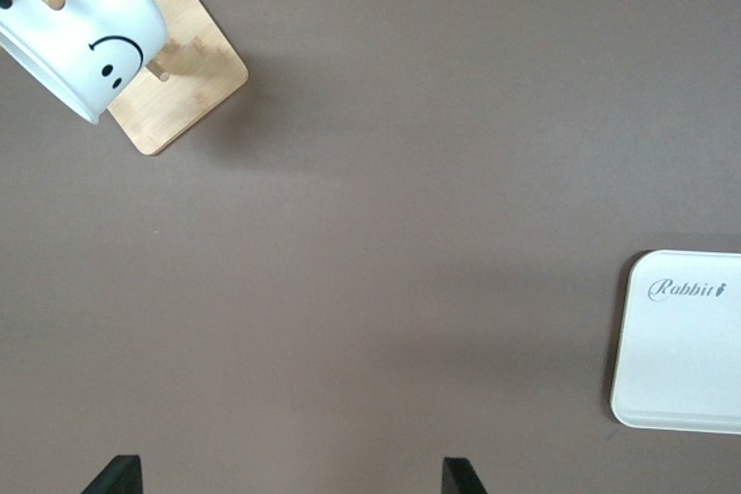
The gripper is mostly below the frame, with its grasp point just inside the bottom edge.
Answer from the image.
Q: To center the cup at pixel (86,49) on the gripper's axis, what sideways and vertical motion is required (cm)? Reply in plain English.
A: About 14.2 centimeters to the left and 20.2 centimeters up.
